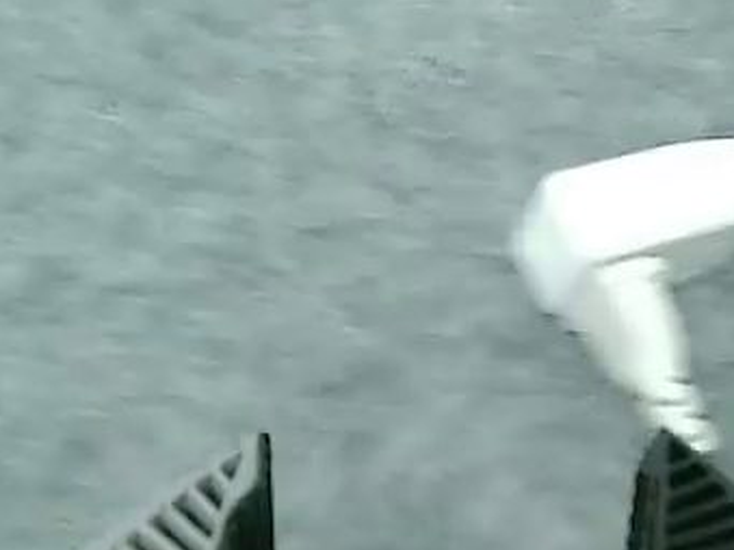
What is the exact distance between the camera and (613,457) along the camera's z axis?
19.5cm

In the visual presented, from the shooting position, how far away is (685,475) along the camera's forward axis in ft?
0.374

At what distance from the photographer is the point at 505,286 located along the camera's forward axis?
0.701ft

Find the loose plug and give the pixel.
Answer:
[639,221]

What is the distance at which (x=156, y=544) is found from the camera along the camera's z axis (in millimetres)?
102

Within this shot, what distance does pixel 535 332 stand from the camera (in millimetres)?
208

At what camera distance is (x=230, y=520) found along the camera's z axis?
10.7cm
